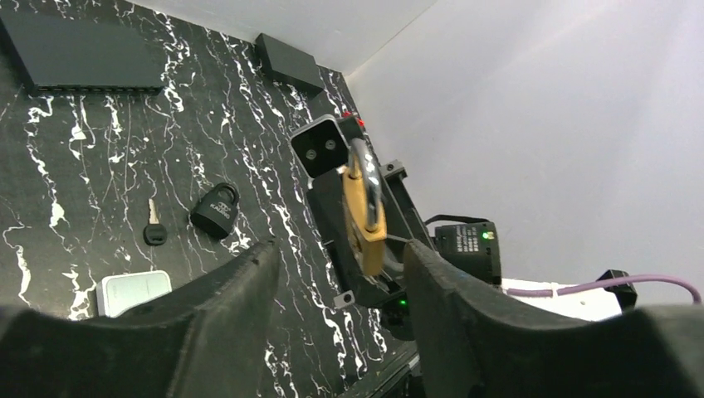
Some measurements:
Prompt: If the brass padlock at (365, 216) should be pushed away from the black padlock at (216, 209), do the fingers go on its right or left side in the camera image?
Response: left

Prompt: After a horizontal mirror of the image, is the brass padlock at (365, 216) found to the right or left of the key at (154, 225)?
Response: left

Prompt: Which way should the camera pan to push the key at (154, 225) out of the frame as quickly as possible: left or right?
Response: right

Prompt: In an unaltered print of this photo, which half, right or left, should you tell a friend to check for the black padlock at (216, 209)?
Response: left

